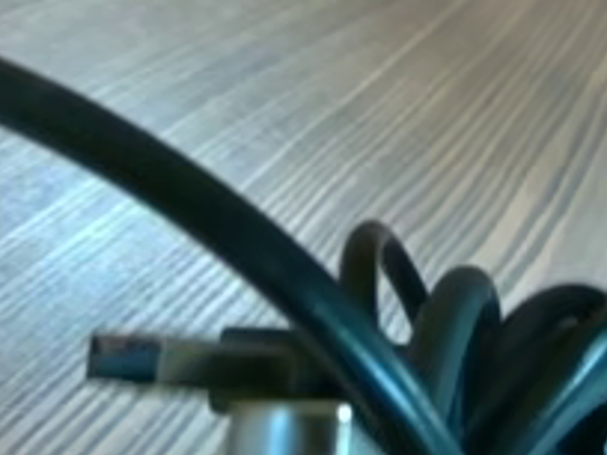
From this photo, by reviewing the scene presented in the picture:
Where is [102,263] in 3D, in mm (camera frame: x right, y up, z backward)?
(-66, -11, -338)

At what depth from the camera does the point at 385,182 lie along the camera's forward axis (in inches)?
18.07

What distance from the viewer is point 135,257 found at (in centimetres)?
34.9

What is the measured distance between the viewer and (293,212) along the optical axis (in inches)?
16.17

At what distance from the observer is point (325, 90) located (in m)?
0.452

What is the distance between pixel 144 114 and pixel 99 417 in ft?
0.375

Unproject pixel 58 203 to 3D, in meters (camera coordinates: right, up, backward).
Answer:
(-0.080, 0.009, -0.334)

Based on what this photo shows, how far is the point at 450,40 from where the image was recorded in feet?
1.797

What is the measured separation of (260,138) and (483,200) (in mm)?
157

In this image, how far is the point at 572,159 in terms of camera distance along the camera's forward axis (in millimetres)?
605

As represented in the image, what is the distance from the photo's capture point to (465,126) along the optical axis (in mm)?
529

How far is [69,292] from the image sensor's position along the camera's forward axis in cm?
32.7

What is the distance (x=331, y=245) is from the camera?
420 millimetres

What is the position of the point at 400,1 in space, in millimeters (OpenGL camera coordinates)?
(54, 125, -526)
